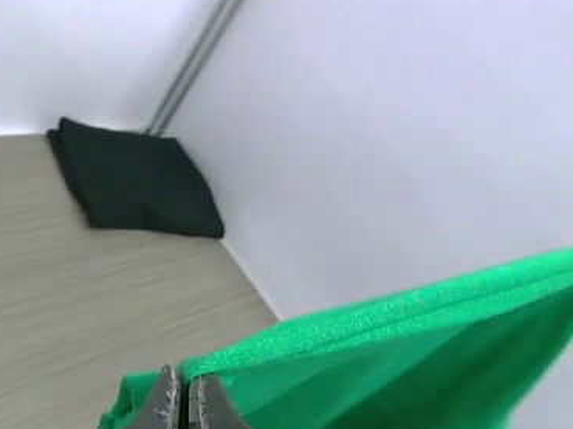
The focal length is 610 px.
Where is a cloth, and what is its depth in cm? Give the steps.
Location: (133, 181)
Endpoints: (60, 169), (213, 197)
Apparent size = √((213 - 60)² + (197 - 169)²) = 156 px
Physical size ≈ 28.7 cm
Depth = focal length · physical size / apparent size = 610 · 28.7 / 156 = 112.2 cm
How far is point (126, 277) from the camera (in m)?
0.935
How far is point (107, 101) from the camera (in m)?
1.095
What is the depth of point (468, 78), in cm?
82.8
